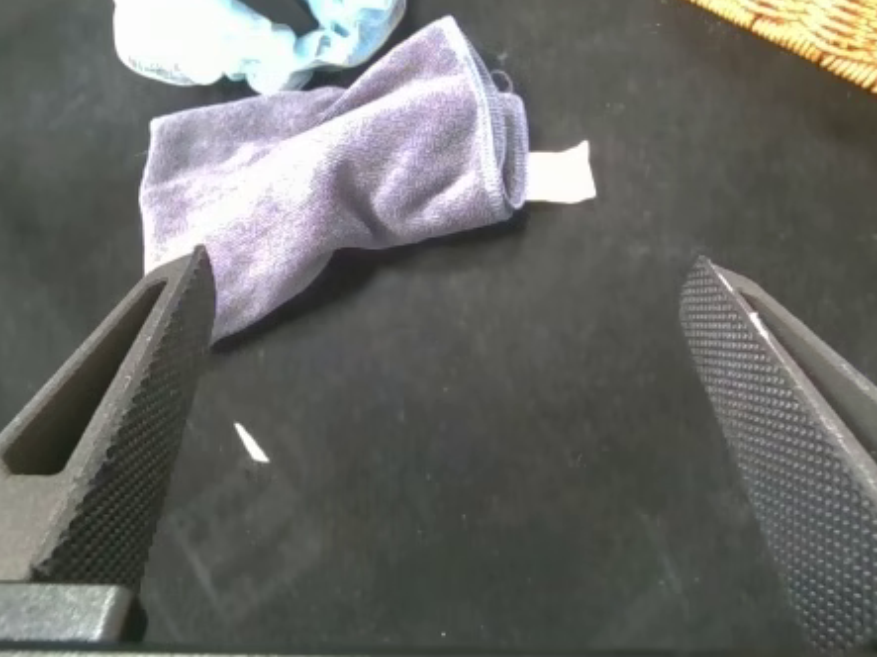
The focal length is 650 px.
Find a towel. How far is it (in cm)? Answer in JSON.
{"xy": [345, 171], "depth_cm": 25.2}
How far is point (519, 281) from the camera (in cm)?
25.6
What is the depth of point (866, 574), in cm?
7.2
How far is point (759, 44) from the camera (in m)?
0.27
